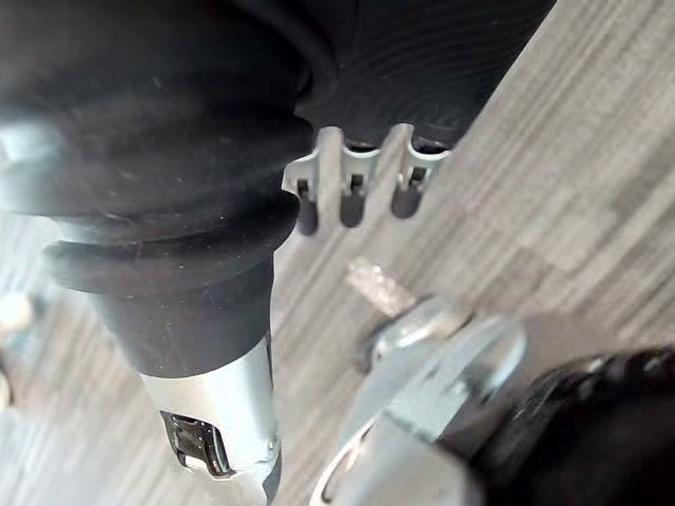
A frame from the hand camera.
### Report the depth value at point 103,228. I need it in centimeters. Number only.
5.9

### Which is the more faraway one, point 31,378 or point 374,326?
point 31,378

### Not the pixel distance, the real one: how far is point 103,228 from point 131,260 in centimeters? Number only.
0.7

### depth from camera for point 196,247
I need it in centimeters. Number only.
6.3

### How far back is point 576,72 relative to point 131,260, as seen by the camera in centimeters? Number only.
39.6

### Q: distance between point 75,240 and point 374,326 in centimeters? Number only.
55.4

### Please tell me the depth of point 75,240 as seen from the camera. I need it in centimeters. Number only.
6.2

### I want to know how far point 31,378 is from point 576,72. I need it in centimeters. Number only.
159.4

